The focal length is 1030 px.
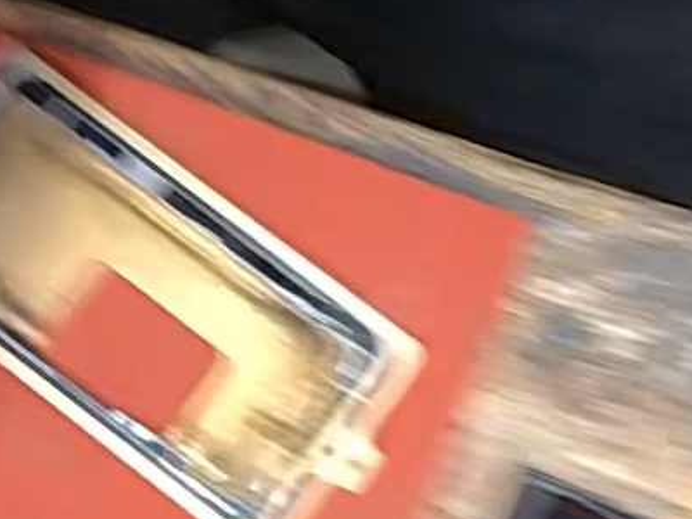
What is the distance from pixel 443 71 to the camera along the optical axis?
492 millimetres

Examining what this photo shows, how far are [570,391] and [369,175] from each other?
0.319 feet

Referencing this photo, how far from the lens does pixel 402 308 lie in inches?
13.44

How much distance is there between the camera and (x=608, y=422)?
336 millimetres

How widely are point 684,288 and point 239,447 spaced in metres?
0.153

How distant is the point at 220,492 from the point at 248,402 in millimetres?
29

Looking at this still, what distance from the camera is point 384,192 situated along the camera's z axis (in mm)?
346

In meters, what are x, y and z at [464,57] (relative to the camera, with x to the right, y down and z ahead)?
(0.056, -0.096, 0.490)

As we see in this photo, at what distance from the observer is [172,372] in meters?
0.332

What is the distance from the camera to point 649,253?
0.339 m

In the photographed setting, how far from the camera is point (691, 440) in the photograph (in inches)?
13.26

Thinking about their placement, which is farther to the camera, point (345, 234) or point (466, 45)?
point (466, 45)

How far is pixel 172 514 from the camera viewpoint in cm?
33.7

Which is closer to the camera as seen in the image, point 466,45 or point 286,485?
point 286,485

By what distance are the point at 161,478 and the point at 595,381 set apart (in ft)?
0.471

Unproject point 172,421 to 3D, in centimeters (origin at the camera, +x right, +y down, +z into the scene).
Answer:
(-5.6, 5.2, 32.9)

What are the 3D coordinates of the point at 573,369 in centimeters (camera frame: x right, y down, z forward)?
(7.4, 3.6, 33.8)

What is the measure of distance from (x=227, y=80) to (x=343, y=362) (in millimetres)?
103

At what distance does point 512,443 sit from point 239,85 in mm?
149

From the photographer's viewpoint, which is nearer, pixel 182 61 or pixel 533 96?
pixel 182 61

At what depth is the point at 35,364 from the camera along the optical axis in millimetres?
330
